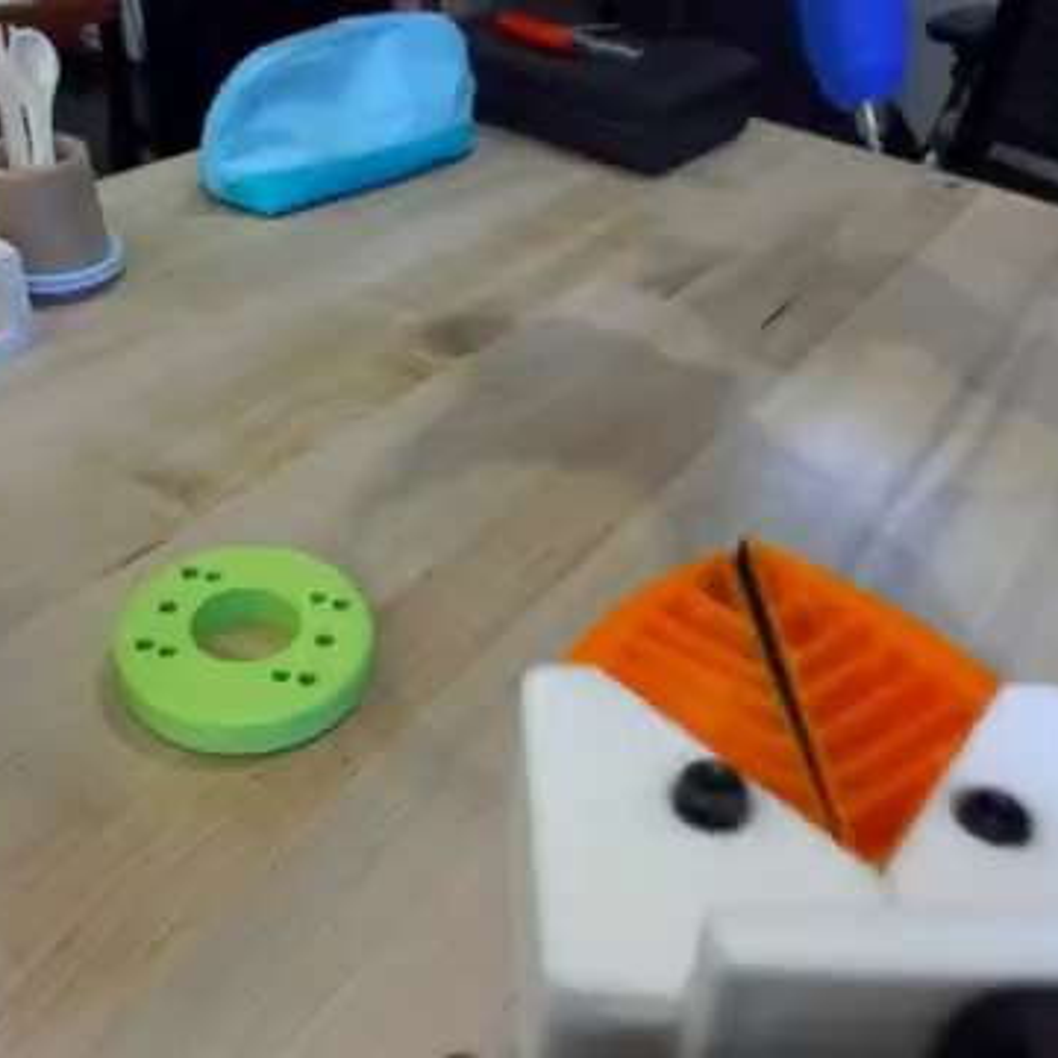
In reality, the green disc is 8.5 centimeters wide.
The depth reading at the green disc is 39.1 centimeters.
